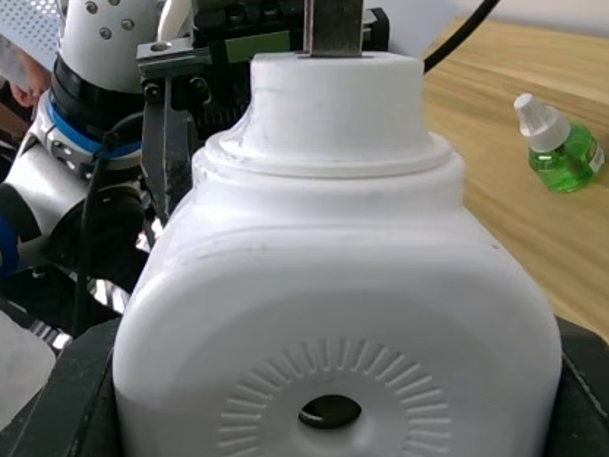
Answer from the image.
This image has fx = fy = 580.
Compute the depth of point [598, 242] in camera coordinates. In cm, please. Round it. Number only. 38
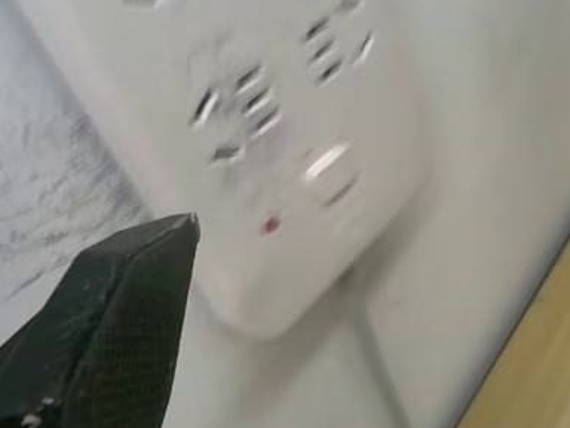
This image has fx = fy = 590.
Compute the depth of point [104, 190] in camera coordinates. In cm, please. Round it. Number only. 14
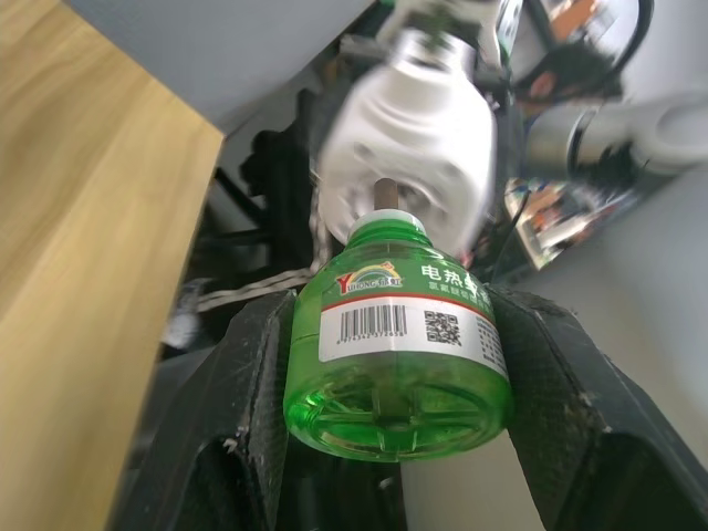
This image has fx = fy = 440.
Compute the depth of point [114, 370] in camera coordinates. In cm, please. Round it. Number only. 30
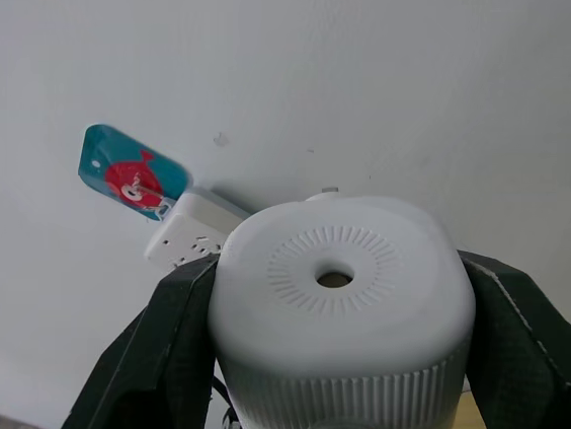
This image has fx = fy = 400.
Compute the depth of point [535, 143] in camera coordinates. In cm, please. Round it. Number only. 22
